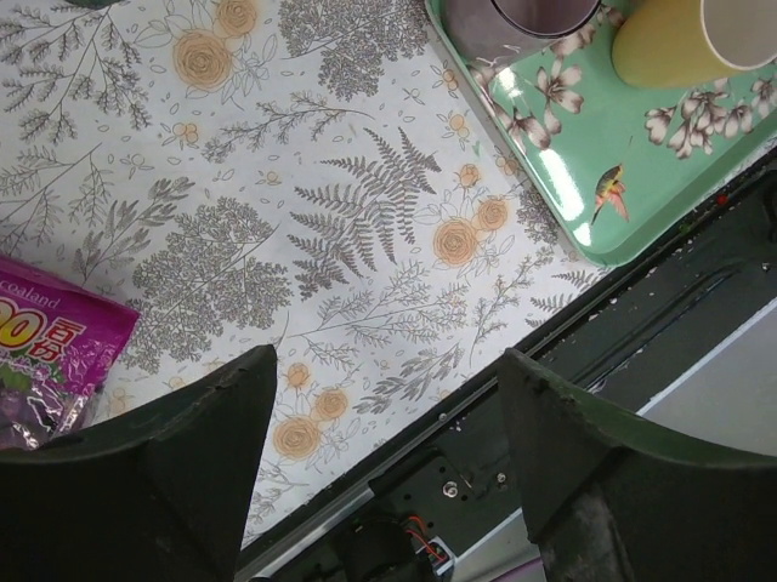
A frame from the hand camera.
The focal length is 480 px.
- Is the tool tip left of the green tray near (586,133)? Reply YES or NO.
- YES.
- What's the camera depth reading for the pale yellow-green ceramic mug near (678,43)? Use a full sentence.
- The distance from the camera to the pale yellow-green ceramic mug near (678,43) is 33.5cm.
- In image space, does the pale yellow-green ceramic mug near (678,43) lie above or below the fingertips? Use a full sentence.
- The pale yellow-green ceramic mug near (678,43) appears above the fingertips in the picture.
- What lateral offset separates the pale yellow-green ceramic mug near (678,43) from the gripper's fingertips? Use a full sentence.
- Lining my fingers up with the pale yellow-green ceramic mug near (678,43) takes a sideways move of 20.6cm to the right.
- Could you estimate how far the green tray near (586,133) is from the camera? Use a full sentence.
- The z-distance from the camera to the green tray near (586,133) is 41.3cm.
